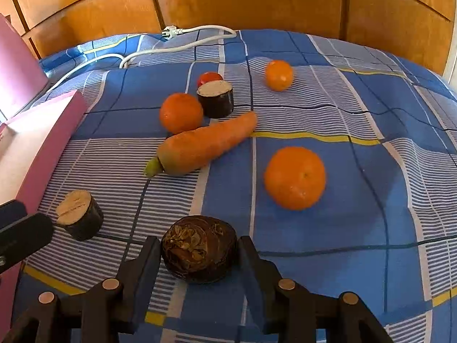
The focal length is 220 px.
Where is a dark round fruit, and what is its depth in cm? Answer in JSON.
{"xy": [199, 248], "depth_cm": 10.6}
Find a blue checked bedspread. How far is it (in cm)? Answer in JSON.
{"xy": [365, 183], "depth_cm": 13.0}
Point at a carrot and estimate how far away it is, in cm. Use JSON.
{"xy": [203, 145], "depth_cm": 15.7}
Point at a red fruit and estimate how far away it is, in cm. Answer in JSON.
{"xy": [209, 77], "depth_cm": 21.8}
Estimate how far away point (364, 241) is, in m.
0.104
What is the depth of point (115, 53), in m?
0.395
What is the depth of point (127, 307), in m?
0.066
